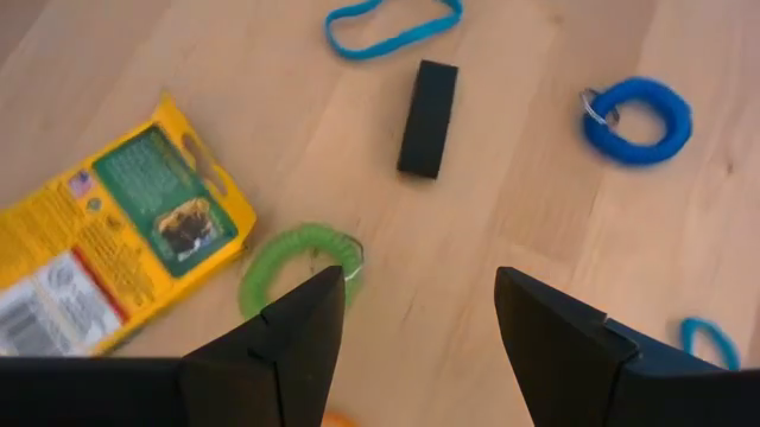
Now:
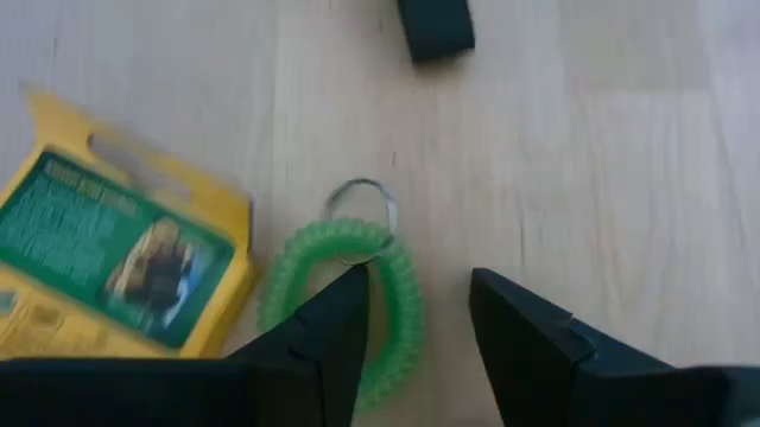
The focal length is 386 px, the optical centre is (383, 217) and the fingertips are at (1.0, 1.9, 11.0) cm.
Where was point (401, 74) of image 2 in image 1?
[389, 172]
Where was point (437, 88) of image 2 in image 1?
[404, 192]
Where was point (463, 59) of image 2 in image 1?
[426, 182]
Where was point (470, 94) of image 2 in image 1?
[422, 205]
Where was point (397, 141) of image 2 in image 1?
[364, 212]
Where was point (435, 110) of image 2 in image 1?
[397, 204]
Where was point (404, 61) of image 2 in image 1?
[393, 165]
